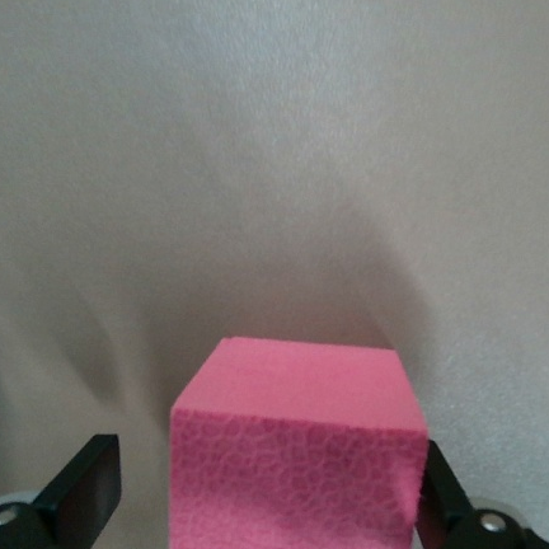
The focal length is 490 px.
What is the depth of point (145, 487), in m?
0.183
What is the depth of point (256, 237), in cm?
16.6
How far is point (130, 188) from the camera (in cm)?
16.6
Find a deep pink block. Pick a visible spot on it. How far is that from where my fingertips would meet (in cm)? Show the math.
Where the fingertips would meet: at (265, 465), depth ≈ 16.4 cm
Deep pink block: at (299, 439), depth ≈ 11.2 cm
Forward = object depth − fingertip depth = 11.2 − 16.4 = -5.2 cm
Right of the fingertips ≈ 1.1 cm
Down from the fingertips ≈ -2.6 cm
Straight-line distance = √(forward² + right² + down²) = √((-5.2)² + 1.1² + (-2.6)²) = 5.9 cm
